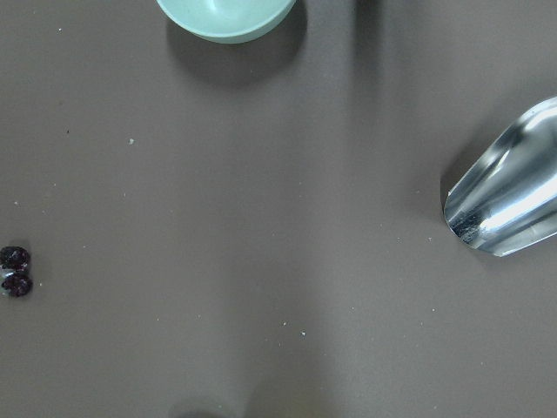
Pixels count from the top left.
point (125, 256) depth estimate ... 39.3 cm
point (256, 310) depth (from camera) ... 37.6 cm
point (345, 400) depth estimate ... 36.5 cm
point (25, 315) distance to camera ... 40.6 cm
